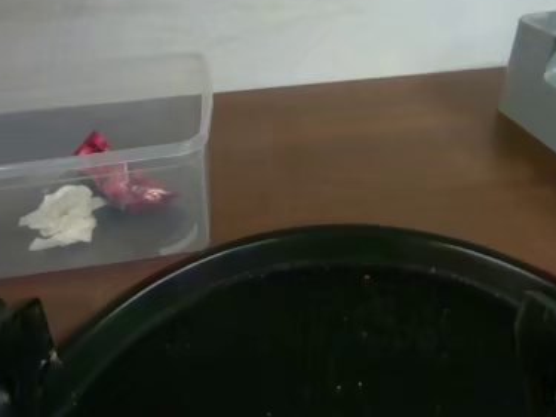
Given the gripper's current pointing direction, how far ahead of the fingertips is the tub at pixel 5,172?

18.0 centimeters

You're trying to reach the tub at pixel 5,172. Move left or right?

Left

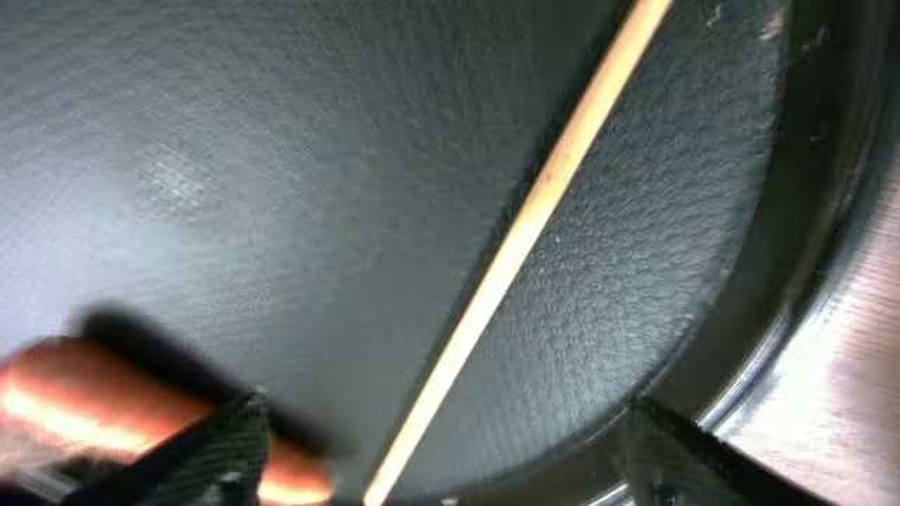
Given the gripper's current pointing direction, how far ahead of the fingertips is the thin wooden stick at pixel 535,215?

5.3 centimeters

You're trying to reach the thin wooden stick at pixel 535,215. Move left or right?

Right

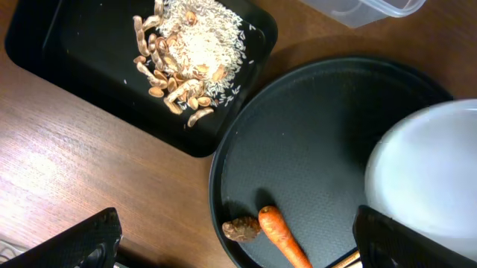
Given the gripper's current pointing direction, how far ahead of the fingertips is the small brown disc at pixel 240,229?

17.0 centimeters

You're trying to reach the round black tray at pixel 313,134. Move left or right?

Right

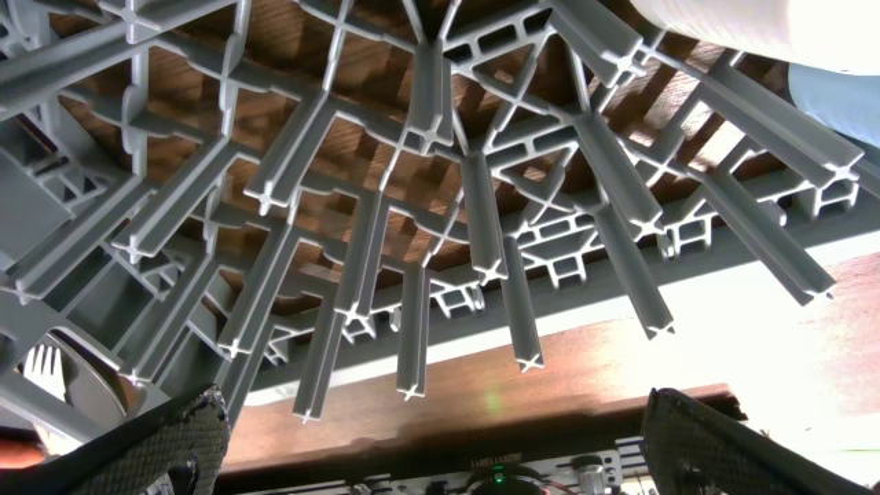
Given the gripper's current pointing direction, how far ahead of the fingertips is the rack at pixel 411,275?

14.6 centimeters

You're trying to reach the rack at pixel 411,275. Move left or right?

Left

